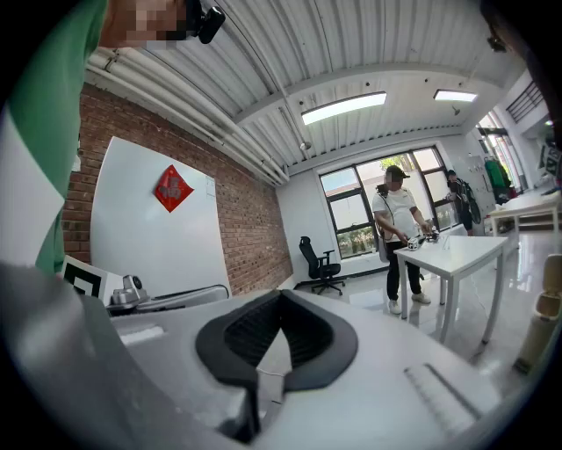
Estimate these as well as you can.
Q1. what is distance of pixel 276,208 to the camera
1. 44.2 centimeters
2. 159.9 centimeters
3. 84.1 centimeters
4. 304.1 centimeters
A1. 4

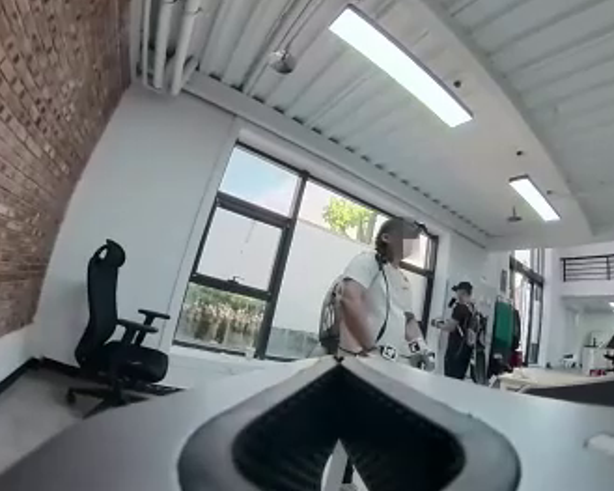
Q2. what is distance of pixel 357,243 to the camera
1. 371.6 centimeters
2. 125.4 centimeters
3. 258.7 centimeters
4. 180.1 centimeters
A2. 1

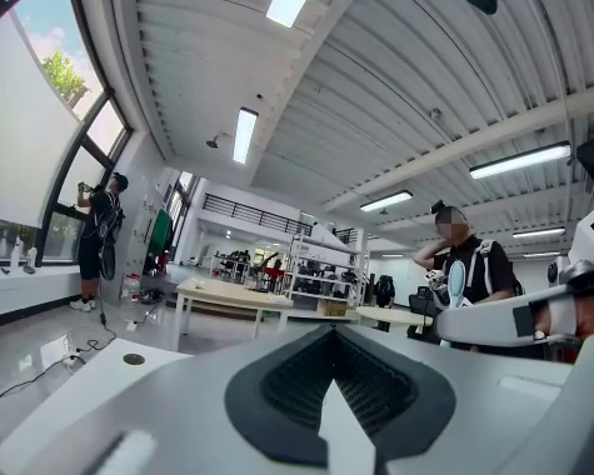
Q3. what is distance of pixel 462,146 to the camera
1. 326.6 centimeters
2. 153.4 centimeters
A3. 2

